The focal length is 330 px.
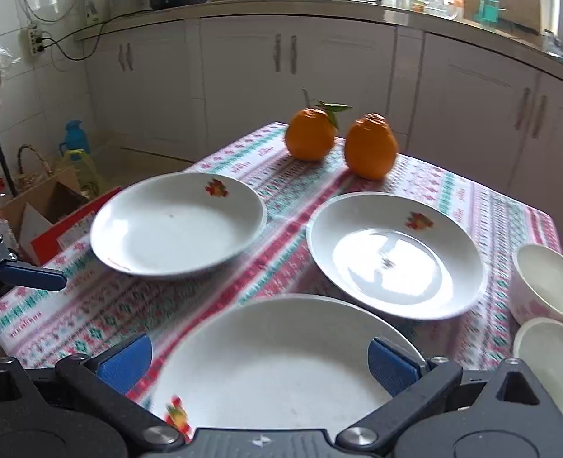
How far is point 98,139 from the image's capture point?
5.601 feet

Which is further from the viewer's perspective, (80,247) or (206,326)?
(80,247)

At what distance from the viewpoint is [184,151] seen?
1565 millimetres

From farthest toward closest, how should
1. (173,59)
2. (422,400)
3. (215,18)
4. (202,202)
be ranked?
(173,59)
(215,18)
(202,202)
(422,400)

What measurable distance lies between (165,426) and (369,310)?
245 millimetres

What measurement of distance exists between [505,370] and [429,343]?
0.201 metres

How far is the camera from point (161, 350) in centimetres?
24.1

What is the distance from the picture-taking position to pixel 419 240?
14.25 inches

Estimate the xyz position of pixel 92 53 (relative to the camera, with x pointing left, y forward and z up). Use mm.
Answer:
(999, 1446, 990)

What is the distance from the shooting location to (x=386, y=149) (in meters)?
0.446

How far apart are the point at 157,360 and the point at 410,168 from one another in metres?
0.473

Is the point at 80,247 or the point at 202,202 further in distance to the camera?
the point at 202,202

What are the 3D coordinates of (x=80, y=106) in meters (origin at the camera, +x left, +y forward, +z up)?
(1.127, 1.590, 0.733)

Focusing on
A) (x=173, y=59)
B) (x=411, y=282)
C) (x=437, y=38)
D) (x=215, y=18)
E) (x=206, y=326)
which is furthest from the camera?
(x=173, y=59)

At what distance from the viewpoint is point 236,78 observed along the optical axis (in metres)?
1.225

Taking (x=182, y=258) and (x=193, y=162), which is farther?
(x=193, y=162)

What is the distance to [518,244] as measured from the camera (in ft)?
1.261

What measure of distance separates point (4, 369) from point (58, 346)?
8.22 inches

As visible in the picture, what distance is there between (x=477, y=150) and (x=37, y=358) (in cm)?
118.5

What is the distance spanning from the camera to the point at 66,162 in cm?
114.8

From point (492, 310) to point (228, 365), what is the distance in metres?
0.263

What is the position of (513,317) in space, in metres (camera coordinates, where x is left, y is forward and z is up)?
(-0.242, 0.278, -0.084)

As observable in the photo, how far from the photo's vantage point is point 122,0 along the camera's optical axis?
1.270 meters
